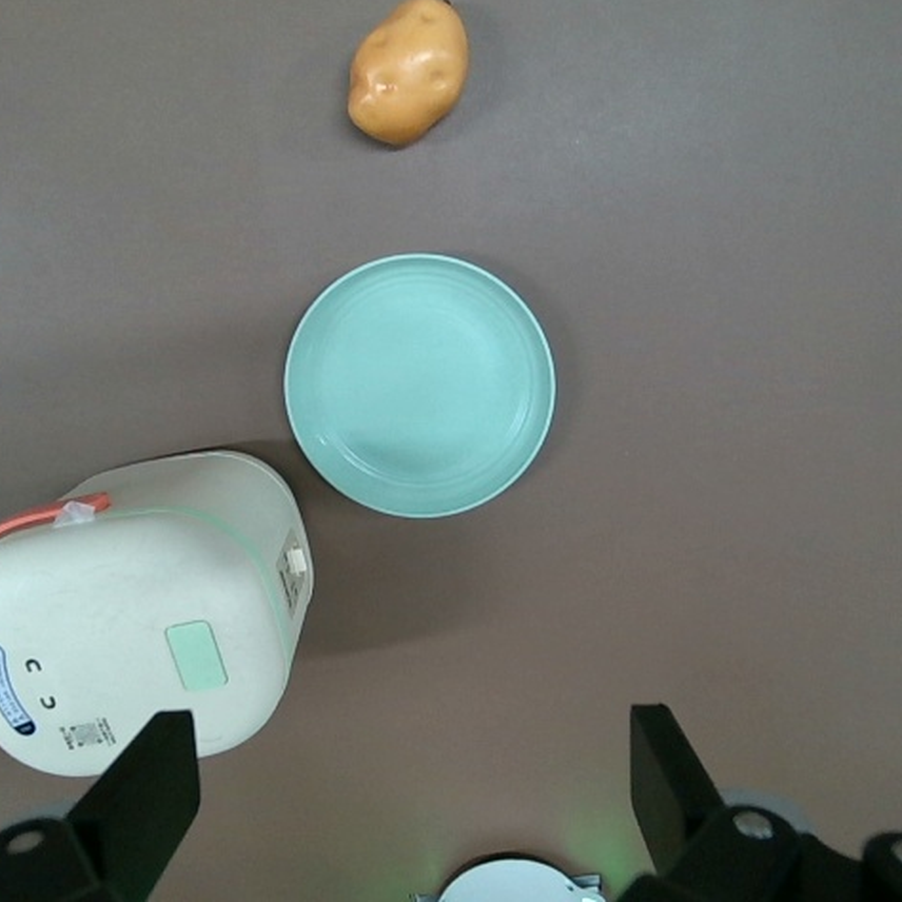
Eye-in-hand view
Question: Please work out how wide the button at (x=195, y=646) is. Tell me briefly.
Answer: 1 inch or so.

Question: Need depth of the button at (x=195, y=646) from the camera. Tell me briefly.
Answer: It's about 17 inches away.

